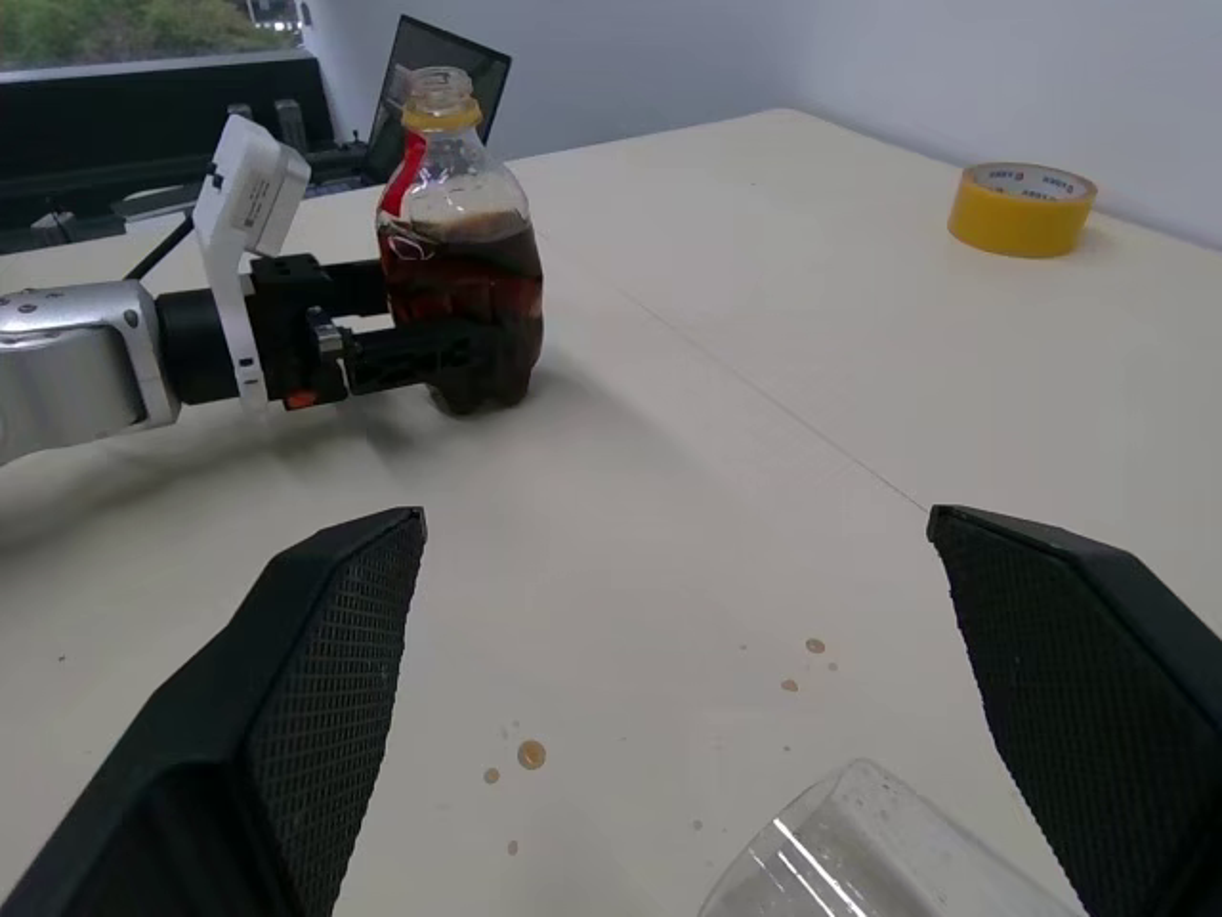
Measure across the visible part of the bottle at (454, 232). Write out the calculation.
Real size ≈ 14.7 cm
Edge pixels: (423, 68), (487, 400)
Size in the image = √((487 − 423)² + (400 − 68)²) = 338 px
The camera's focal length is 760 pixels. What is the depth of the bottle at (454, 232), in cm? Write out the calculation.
Depth = focal length × real size / size in the image = 760 × 14.7 / 338 = 33.1 cm
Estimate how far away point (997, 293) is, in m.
0.474
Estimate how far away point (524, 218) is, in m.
0.340
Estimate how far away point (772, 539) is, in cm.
30.0
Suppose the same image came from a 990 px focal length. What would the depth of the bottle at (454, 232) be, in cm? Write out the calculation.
Depth = focal length × real size / size in the image = 990 × 14.7 / 338 = 43.1 cm
